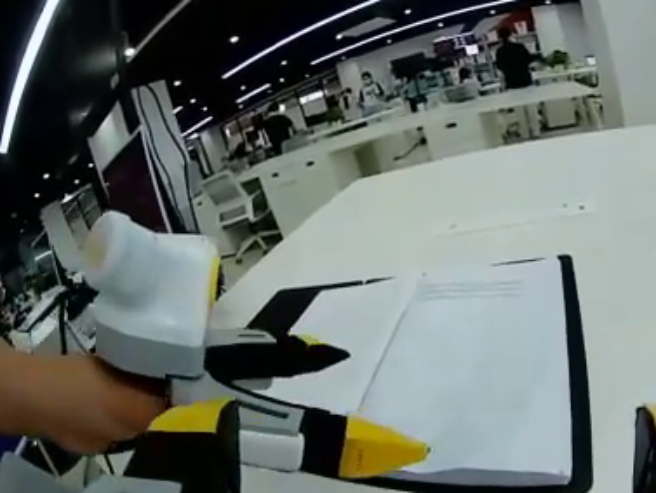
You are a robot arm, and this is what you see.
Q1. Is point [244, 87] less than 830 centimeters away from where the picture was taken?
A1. yep

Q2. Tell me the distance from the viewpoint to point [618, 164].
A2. 58.1 centimeters

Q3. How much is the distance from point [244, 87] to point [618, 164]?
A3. 651.7 centimeters

